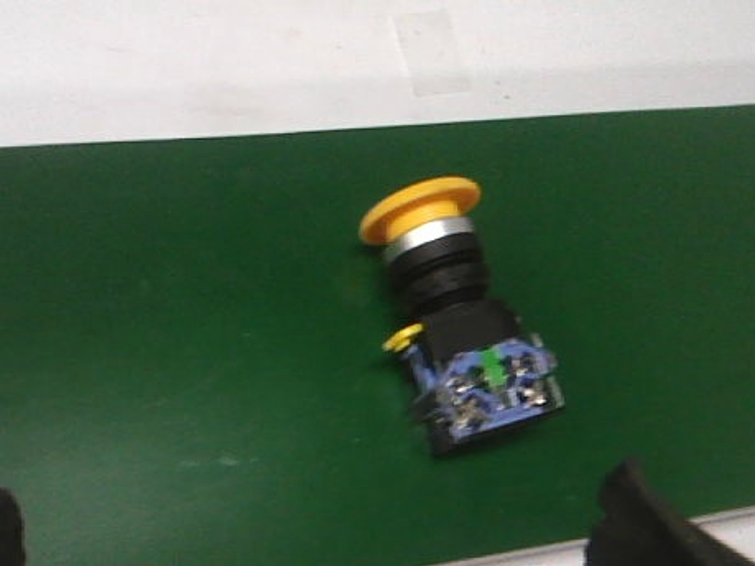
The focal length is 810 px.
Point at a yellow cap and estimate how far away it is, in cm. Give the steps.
Location: (449, 196)
Opposite edges: (361, 229), (476, 184)
Size in the image = sqrt((476 - 361)^2 + (229 - 184)^2) = 123 px
Actual size ≈ 4.0 cm
Distance = focal length * actual size / size in the image = 810 * 4.0 / 123 = 26.3 cm
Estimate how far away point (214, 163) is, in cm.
26.7
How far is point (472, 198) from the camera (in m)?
0.269
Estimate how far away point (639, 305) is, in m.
0.283
